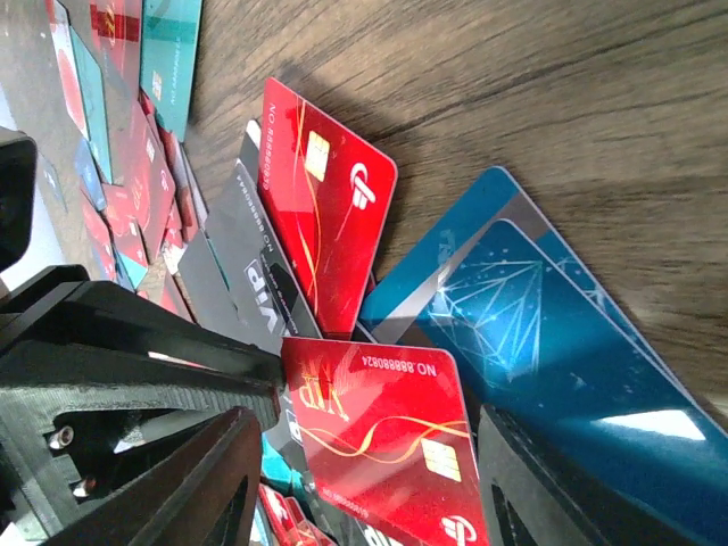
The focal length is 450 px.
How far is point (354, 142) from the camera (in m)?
0.102
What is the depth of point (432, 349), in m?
0.095
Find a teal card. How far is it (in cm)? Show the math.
Location: (87, 67)
Edges: (84, 45), (107, 180)
Span in the image = sqrt((107 - 84)**2 + (180 - 45)**2) = 137 px
Actual span ~ 8.8 cm
Distance = focal length * actual span / span in the image = 450 * 8.8 / 137 = 28.9 cm
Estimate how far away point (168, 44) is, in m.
0.168
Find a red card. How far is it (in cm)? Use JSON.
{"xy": [324, 181], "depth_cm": 11.5}
